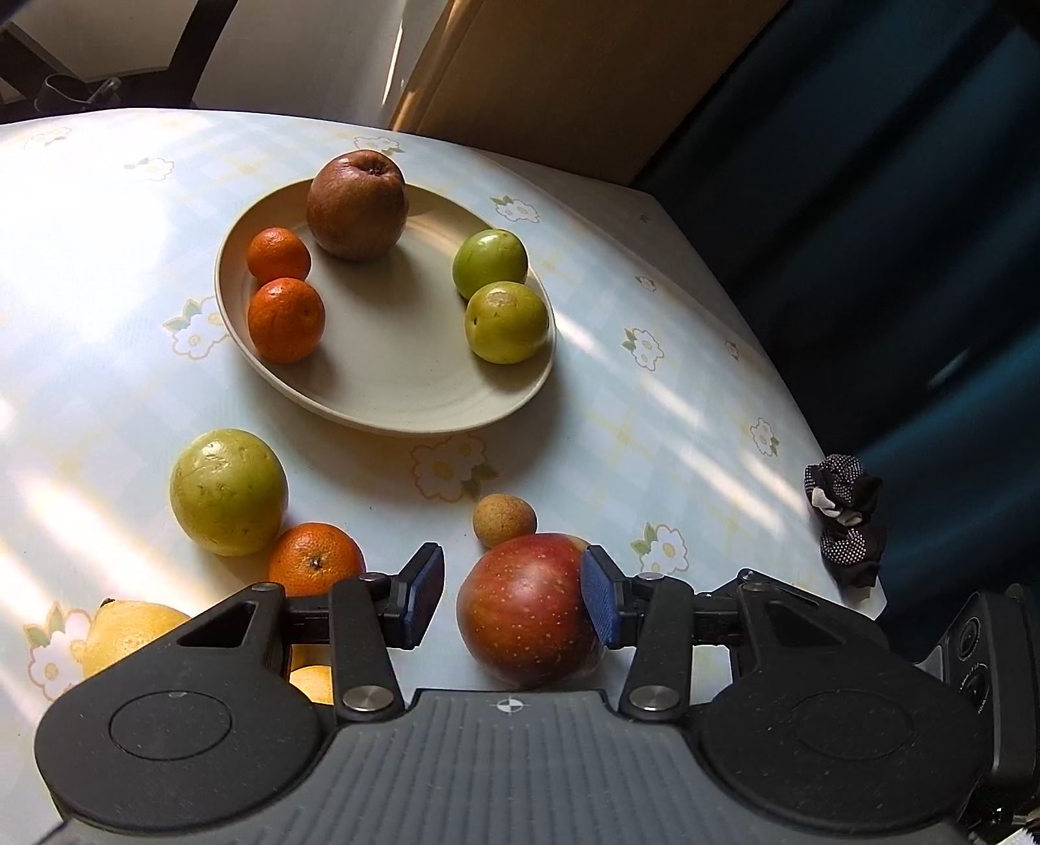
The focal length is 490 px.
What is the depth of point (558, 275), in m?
0.337
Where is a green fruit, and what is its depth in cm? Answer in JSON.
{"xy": [228, 491], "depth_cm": 13.1}
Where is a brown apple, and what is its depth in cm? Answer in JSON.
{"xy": [358, 205], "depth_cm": 21.0}
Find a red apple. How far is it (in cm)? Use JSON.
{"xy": [527, 611], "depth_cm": 13.3}
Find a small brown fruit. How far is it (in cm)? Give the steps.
Location: (504, 520)
Endpoints: (473, 528), (531, 507)
Span in the image = sqrt((531 - 473)^2 + (528 - 507)^2) = 62 px
True span: about 2.5 cm
Depth = focal length * true span / span in the image = 490 * 2.5 / 62 = 19.8 cm
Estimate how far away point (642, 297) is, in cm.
37.9
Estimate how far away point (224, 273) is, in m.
0.181
